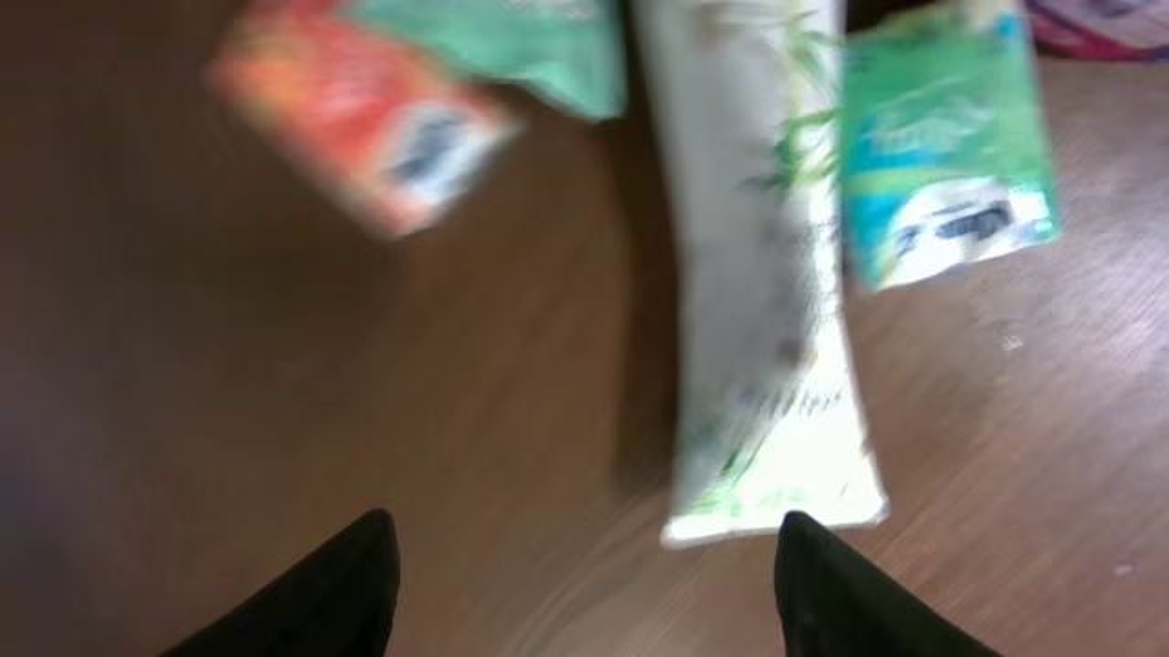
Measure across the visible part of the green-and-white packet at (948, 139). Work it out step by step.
Physical size ≈ 5.6 cm
Edges: (840, 159), (1045, 122)
Apparent size = √((1045 − 840)² + (159 − 122)²) = 208 px
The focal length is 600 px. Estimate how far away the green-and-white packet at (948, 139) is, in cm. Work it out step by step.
Depth = focal length × physical size ÷ apparent size = 600 × 5.6 ÷ 208 = 16.2 cm
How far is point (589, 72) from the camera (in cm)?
19.1
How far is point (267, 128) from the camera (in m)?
0.228
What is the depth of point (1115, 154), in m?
0.188
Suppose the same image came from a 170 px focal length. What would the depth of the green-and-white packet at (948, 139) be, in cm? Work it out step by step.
Depth = focal length × physical size ÷ apparent size = 170 × 5.6 ÷ 208 = 4.6 cm
